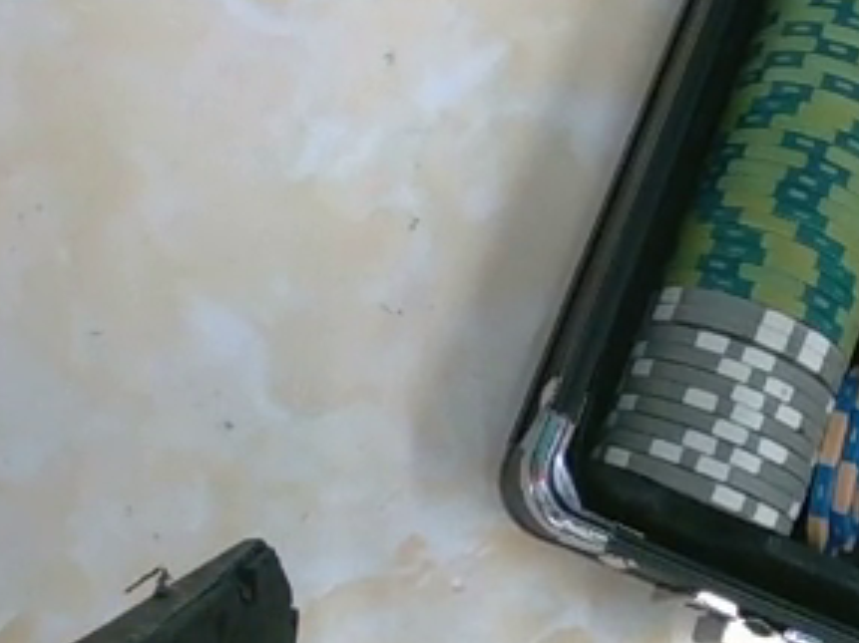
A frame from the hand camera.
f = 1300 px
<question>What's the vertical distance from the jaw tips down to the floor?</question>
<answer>0.111 metres.</answer>
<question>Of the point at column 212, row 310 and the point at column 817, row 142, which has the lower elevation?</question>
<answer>The point at column 212, row 310.</answer>
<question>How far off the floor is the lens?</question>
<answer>0.253 metres.</answer>
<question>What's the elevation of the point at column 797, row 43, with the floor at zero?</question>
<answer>0.041 metres.</answer>
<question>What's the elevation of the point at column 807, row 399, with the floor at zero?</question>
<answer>0.046 metres.</answer>
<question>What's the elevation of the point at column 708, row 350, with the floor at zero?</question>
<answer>0.045 metres.</answer>
